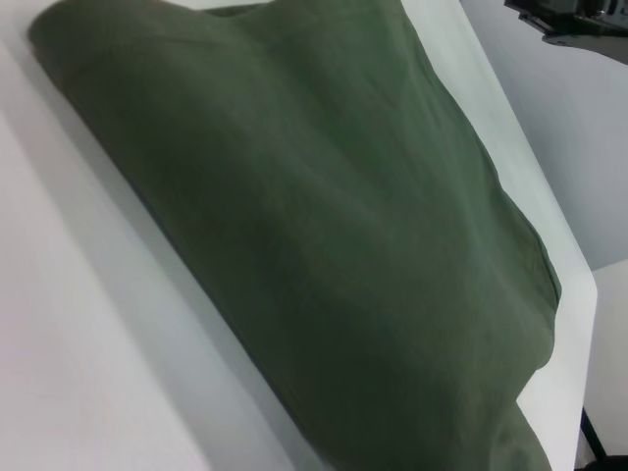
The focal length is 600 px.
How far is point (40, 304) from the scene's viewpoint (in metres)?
0.149

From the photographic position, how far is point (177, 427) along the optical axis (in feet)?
0.546

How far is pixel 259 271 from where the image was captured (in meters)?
0.186

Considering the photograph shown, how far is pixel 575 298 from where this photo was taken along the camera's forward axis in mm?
610

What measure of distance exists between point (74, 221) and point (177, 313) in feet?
0.132

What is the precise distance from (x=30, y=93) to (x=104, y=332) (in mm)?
69

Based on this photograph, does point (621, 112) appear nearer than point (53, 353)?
No

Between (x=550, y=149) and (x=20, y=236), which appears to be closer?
(x=20, y=236)

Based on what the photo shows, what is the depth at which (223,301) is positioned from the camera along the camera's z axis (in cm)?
19.3

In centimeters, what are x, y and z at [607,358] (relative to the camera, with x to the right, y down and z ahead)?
(124.5, 49.1, 250.4)

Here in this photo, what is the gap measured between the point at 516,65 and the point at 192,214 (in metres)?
0.685

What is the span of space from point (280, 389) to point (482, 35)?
0.690 meters

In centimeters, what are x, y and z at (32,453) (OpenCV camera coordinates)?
(-6.1, 4.7, 13.4)

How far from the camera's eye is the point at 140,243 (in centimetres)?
18.0

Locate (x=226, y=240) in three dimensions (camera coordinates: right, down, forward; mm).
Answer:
(-25, 0, 185)

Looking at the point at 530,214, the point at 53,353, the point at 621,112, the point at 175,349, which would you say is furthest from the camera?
the point at 621,112

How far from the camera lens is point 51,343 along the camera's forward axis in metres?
0.147

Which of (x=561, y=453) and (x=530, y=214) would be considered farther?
(x=530, y=214)

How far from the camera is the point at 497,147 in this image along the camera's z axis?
0.595 meters

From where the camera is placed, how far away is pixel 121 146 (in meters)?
0.183

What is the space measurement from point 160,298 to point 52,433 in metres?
0.050

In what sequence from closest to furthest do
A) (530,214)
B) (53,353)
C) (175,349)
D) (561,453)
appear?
(53,353) < (175,349) < (561,453) < (530,214)

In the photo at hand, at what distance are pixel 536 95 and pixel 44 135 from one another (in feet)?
2.333
